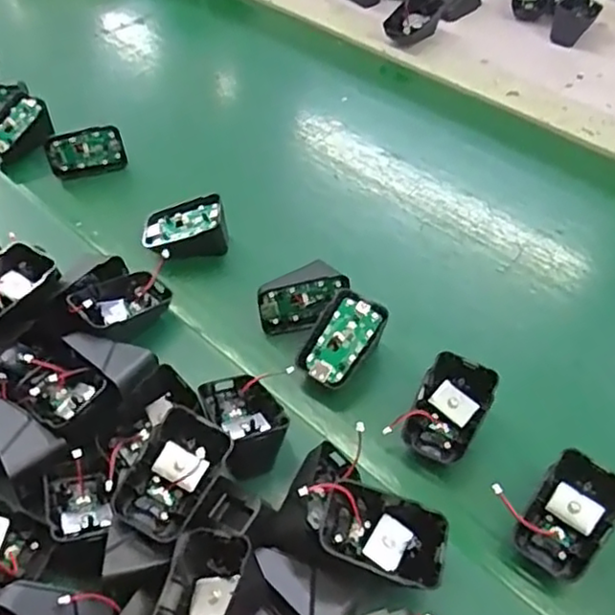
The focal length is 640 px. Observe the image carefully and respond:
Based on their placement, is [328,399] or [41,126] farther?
[41,126]

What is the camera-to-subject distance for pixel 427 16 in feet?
2.414

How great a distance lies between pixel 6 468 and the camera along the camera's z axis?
39.2 centimetres

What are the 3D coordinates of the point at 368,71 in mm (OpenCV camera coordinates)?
(74, -288, 786)

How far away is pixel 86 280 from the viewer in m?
0.478

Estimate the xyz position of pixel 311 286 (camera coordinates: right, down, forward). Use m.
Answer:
(0.003, -0.015, 0.483)

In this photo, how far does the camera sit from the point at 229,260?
21.89 inches

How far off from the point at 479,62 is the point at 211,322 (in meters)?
0.448

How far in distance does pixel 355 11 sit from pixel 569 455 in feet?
2.079

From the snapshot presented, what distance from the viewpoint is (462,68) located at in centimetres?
71.8

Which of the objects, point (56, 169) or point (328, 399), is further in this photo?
point (56, 169)

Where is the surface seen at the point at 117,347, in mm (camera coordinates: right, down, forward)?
(-131, 27, 444)

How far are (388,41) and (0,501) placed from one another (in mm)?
622

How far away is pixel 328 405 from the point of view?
18.45 inches

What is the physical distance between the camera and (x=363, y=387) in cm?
47.4

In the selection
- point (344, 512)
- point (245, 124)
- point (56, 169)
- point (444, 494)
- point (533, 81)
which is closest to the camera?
point (344, 512)

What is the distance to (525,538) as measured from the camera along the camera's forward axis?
385mm

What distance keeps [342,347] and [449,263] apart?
0.141m

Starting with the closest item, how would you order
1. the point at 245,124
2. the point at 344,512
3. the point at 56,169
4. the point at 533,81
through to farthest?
1. the point at 344,512
2. the point at 56,169
3. the point at 533,81
4. the point at 245,124

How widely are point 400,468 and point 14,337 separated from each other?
283 millimetres

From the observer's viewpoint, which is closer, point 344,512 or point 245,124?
point 344,512

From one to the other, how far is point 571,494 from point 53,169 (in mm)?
523

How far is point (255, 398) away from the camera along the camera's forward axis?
0.437 m
